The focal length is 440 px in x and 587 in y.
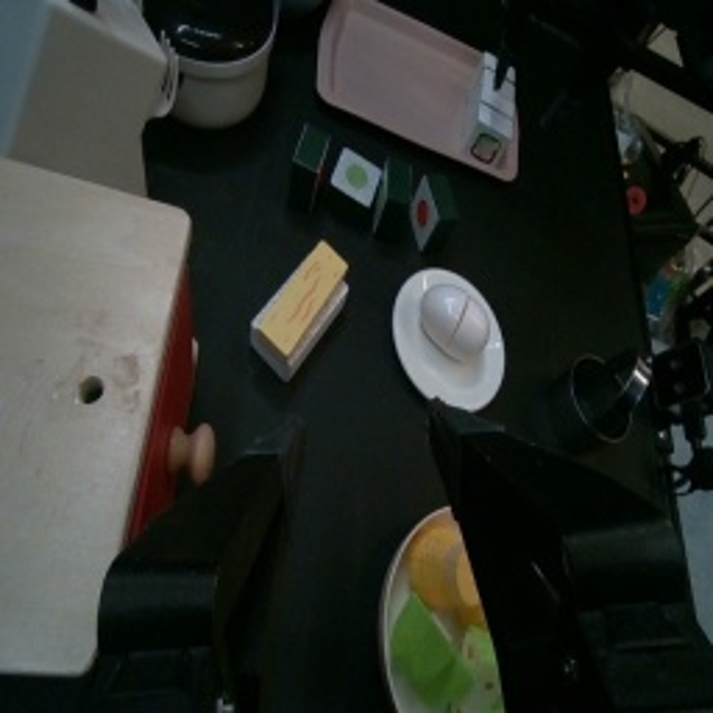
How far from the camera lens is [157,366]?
0.646 ft

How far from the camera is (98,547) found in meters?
0.166

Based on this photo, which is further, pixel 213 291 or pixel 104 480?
pixel 213 291

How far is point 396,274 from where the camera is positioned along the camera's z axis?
0.413 metres

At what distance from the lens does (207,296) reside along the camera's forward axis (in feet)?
1.155

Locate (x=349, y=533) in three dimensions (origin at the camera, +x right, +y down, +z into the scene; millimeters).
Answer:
(-6, 96, 323)

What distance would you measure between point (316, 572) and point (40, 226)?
22.5 centimetres

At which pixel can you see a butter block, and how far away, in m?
[299,302], 0.335 m

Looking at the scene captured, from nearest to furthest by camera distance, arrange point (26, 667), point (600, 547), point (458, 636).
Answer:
point (600, 547) → point (26, 667) → point (458, 636)

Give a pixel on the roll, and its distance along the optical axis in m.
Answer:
[494,112], 0.474 m

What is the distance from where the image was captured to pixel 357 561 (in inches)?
12.49

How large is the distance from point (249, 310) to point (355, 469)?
0.129 m

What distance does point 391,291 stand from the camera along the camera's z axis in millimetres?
405

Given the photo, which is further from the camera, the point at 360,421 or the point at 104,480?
the point at 360,421

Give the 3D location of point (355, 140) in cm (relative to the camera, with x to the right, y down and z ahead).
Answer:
(-0.3, -17.2, 45.6)

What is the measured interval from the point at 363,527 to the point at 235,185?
0.827ft

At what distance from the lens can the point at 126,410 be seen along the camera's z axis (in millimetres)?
186

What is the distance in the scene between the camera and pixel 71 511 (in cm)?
16.7

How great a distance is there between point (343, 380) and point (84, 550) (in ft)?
0.731
